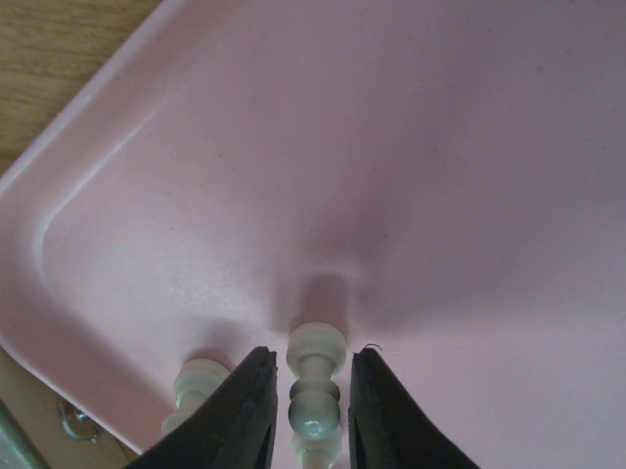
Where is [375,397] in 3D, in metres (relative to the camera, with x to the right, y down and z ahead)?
(0.011, 0.029, 0.067)

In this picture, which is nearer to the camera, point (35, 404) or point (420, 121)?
point (420, 121)

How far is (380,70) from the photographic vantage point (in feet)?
0.26

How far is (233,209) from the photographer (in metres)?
0.09

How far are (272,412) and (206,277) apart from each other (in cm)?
3.7

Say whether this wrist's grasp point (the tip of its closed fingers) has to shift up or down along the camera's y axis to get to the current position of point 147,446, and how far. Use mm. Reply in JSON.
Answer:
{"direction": "down", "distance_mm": 29}

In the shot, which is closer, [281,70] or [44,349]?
[281,70]

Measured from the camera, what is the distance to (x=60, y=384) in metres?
0.10

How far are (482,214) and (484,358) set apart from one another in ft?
0.14

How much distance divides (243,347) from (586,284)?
0.09m

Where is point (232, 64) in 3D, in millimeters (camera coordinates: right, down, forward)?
(-17, -35, 79)

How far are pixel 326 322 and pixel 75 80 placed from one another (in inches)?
3.27

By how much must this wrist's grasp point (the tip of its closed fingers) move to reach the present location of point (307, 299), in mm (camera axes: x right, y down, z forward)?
(-3, -17, 5)

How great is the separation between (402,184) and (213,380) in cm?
7.4

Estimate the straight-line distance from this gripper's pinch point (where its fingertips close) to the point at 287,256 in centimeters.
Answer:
2.9

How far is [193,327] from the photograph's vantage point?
0.11 m

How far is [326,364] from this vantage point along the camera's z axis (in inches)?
3.66

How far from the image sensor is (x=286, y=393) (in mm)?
115

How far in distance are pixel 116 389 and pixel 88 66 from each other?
87 millimetres

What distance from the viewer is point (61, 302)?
10.5 centimetres

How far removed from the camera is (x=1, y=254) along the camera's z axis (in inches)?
3.61

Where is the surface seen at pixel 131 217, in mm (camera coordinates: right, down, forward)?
(-45, -4, 94)

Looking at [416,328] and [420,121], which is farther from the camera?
[416,328]

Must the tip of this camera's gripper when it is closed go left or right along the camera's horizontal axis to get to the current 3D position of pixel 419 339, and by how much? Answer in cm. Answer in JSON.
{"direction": "right", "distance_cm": 2.8}

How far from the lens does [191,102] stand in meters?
0.08
